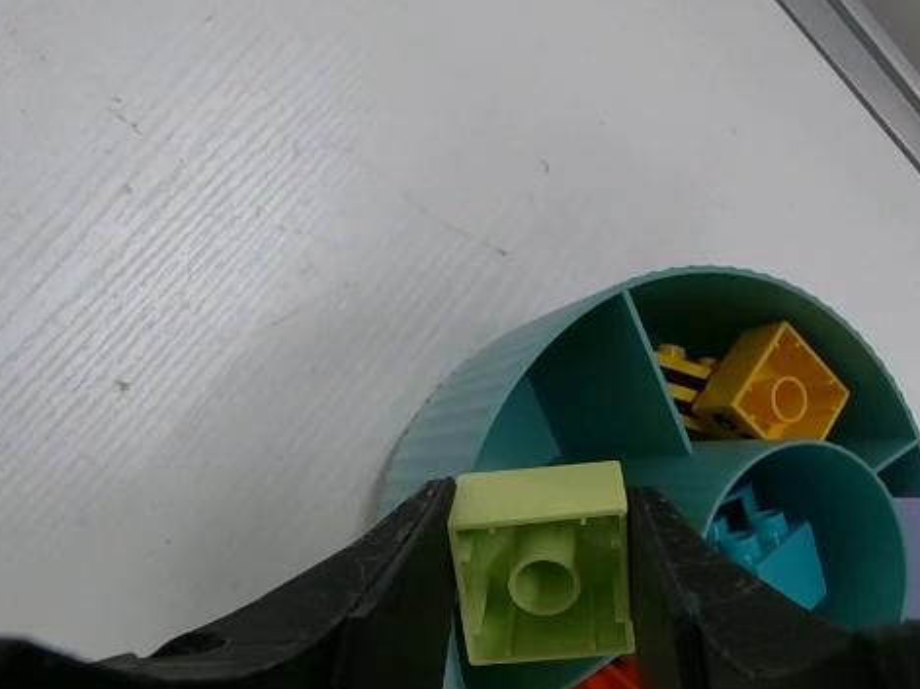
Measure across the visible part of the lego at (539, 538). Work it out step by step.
Actual span ≈ 3.6 cm
Edge pixels: (534, 469), (549, 658)
Apparent span = √((549 - 534)² + (658 - 469)²) = 190 px
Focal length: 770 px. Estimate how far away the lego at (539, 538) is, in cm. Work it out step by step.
Depth = focal length · actual span / apparent span = 770 · 3.6 / 190 = 14.6 cm
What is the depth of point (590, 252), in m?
0.283
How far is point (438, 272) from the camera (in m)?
0.256
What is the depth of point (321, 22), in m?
0.242
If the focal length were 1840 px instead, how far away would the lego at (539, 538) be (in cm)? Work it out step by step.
Depth = focal length · actual span / apparent span = 1840 · 3.6 / 190 = 34.9 cm
